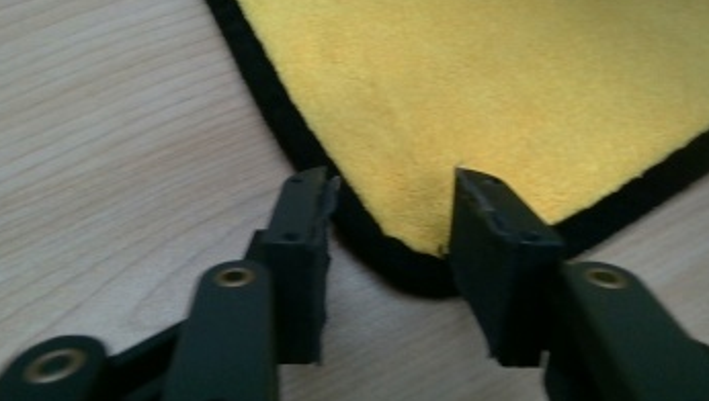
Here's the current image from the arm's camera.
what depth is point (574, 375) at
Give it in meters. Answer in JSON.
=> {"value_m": 0.065}
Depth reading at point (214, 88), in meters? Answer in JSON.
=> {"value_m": 0.134}
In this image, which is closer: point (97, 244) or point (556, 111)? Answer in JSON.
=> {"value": "point (97, 244)"}
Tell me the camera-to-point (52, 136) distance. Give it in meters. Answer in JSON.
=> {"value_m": 0.124}
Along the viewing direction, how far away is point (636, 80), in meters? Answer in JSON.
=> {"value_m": 0.142}
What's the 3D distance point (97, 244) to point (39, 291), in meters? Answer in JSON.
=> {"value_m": 0.016}
